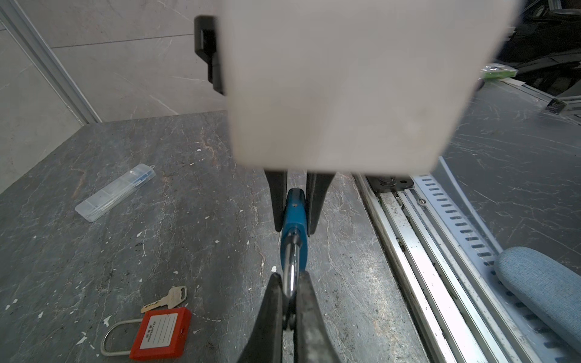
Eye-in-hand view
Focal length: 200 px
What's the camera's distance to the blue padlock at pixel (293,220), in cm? 10.7 centimetres from the camera.
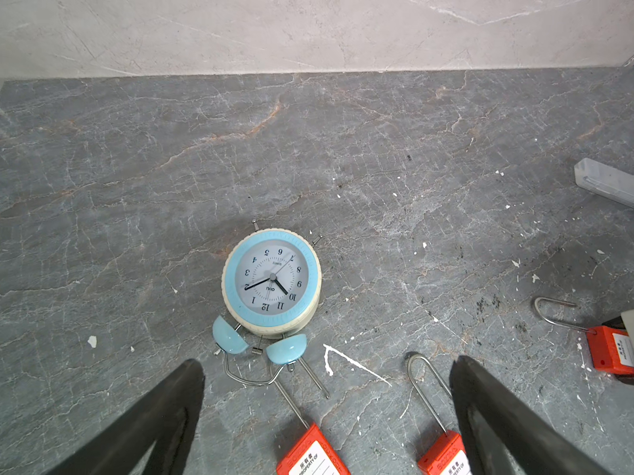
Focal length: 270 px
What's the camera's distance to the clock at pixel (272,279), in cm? 22.5 centimetres from the camera.
